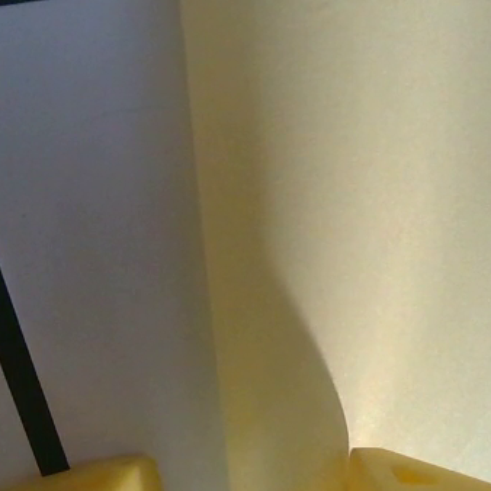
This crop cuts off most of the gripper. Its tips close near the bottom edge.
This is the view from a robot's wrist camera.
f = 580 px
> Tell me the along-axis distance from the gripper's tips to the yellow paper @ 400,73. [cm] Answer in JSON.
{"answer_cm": 2.8}
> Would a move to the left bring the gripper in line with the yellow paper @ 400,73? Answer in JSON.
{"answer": false}
